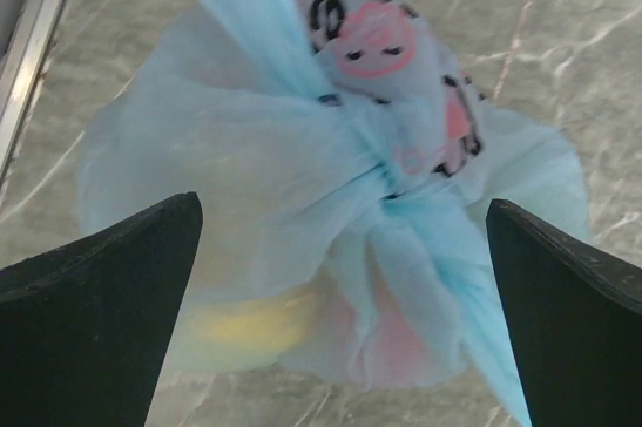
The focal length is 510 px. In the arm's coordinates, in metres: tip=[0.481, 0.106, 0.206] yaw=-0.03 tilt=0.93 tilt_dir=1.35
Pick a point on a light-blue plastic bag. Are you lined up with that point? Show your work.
Light-blue plastic bag: pixel (303, 110)
Spot straight below the gripper: (322, 198)
Offset right in the image ≈ -0.007 m
Offset up in the image ≈ 0.032 m
Image right, in the arm's axes = (cos(yaw), sin(yaw)) = (cos(-0.03), sin(-0.03)) = (1.000, -0.030)
Image up, in the arm's axes = (-sin(yaw), cos(yaw)) = (0.030, 1.000)
Move = offset right × image right + offset up × image up = -0.007 × (1.000, -0.030) + 0.032 × (0.030, 1.000) = (-0.006, 0.032) m
Target = tip + move = (0.481, 0.106) + (-0.006, 0.032) = (0.475, 0.138) m
Distance to move = √((-0.006)² + 0.032²) = 0.033 m
Lined up (within 0.02 m)? 0.033 ≥ 0.02, so no
